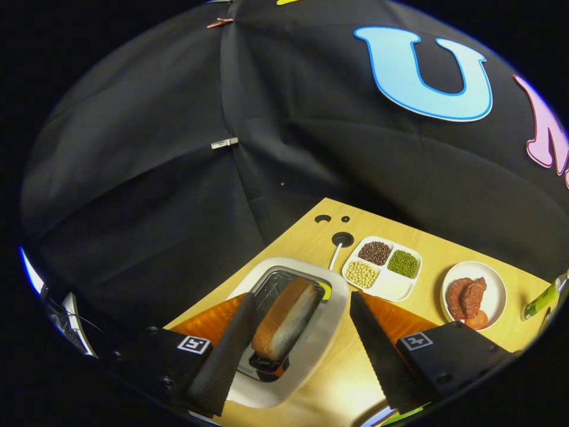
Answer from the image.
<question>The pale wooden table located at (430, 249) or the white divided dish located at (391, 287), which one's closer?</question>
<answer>The white divided dish is the nearer one.</answer>
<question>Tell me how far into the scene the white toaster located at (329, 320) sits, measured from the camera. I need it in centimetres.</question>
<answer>The depth is 14.8 cm.</answer>
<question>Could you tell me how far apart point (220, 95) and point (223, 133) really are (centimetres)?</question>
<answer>Somewhere around 16.3 cm.</answer>
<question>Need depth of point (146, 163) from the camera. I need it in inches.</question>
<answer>Maybe 16.7 in.</answer>
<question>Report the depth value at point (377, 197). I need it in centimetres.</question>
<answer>Looks like 51.8 cm.</answer>
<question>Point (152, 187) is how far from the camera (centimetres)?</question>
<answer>The camera is 46.6 cm from point (152, 187).</answer>
